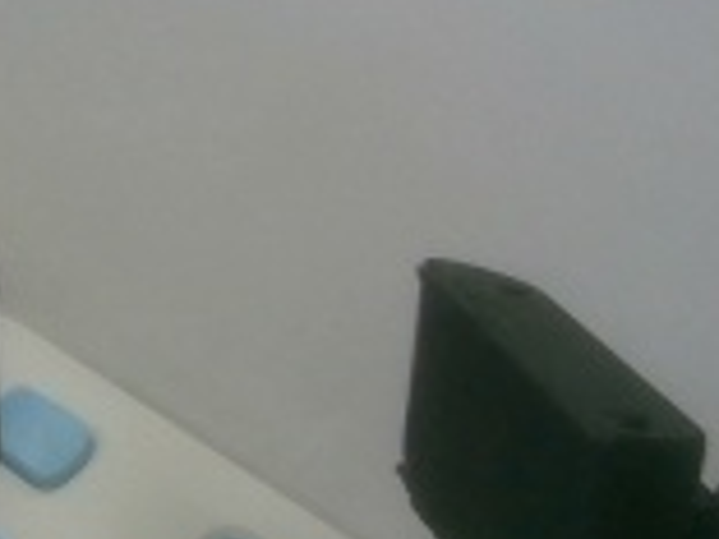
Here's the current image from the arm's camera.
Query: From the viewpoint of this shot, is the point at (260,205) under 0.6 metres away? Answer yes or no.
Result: yes
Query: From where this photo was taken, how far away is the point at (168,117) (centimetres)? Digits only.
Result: 24.6
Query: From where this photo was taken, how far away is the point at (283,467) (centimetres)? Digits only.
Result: 18.2
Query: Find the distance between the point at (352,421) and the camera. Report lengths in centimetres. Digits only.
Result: 19.0
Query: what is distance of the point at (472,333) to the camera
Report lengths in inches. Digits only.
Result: 3.6
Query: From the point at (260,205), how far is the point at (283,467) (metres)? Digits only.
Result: 0.068
